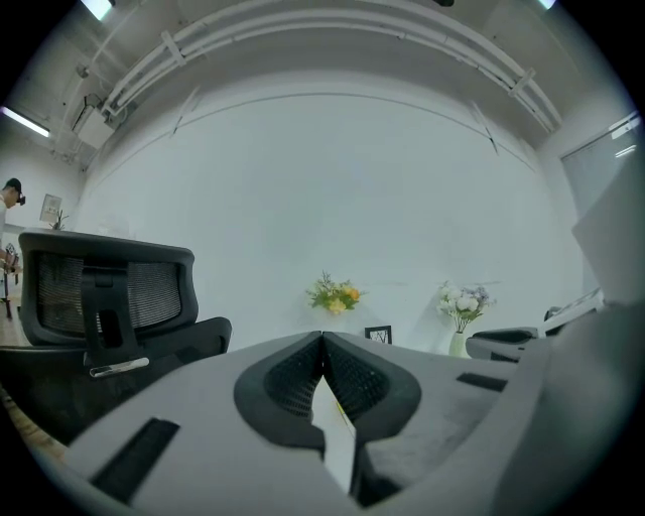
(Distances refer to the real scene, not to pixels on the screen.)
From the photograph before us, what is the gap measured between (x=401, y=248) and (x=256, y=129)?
0.964 meters

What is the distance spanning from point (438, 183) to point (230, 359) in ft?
3.037

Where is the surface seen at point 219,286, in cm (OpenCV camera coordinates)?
(-45.4, 12.8, 59.5)

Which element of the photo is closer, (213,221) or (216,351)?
(216,351)

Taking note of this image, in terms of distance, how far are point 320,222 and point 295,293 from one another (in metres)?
0.301

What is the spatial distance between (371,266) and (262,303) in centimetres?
46.1

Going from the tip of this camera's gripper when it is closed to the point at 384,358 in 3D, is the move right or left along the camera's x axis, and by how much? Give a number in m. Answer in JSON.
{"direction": "right", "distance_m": 0.025}

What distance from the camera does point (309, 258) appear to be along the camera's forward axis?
0.591 m

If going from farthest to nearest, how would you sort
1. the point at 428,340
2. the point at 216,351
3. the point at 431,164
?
1. the point at 431,164
2. the point at 428,340
3. the point at 216,351

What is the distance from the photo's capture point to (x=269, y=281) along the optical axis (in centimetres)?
58.9

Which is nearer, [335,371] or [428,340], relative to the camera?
[335,371]

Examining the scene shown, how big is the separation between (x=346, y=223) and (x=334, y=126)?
0.541 meters

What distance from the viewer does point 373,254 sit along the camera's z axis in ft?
1.922

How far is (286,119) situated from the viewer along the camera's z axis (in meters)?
0.657

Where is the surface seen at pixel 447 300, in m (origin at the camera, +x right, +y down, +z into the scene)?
(0.474, 0.163, 0.469)

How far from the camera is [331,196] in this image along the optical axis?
0.610m

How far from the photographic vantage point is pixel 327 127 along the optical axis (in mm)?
643

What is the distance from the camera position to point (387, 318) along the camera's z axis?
564mm

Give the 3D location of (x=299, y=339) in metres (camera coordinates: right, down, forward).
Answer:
(-0.015, 0.056, 0.096)

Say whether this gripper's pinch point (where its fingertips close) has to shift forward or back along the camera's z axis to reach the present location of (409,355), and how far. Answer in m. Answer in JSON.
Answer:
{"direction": "back", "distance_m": 0.041}

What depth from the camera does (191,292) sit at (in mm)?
261

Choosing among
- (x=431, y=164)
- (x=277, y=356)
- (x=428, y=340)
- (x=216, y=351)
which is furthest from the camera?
(x=431, y=164)

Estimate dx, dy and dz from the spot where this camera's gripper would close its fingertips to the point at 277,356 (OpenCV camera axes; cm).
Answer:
(-3.2, 0.1, -3.6)

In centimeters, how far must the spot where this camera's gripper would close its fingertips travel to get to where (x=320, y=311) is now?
48.9

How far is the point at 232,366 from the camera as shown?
61 millimetres

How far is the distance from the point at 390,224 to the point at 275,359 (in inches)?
25.08

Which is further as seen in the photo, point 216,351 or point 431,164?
point 431,164
